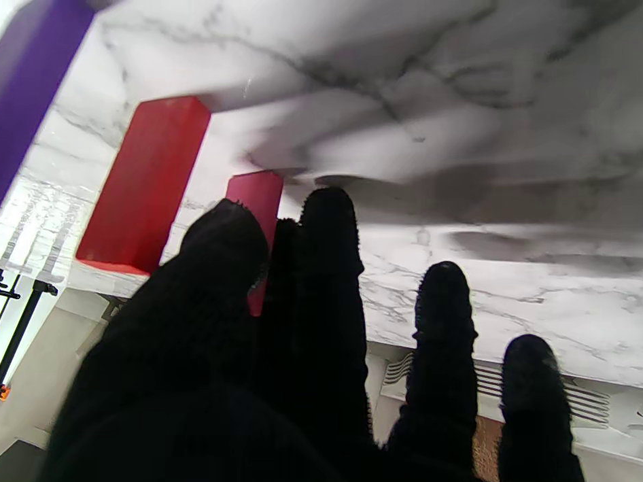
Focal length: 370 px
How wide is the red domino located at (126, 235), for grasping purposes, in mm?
18 mm
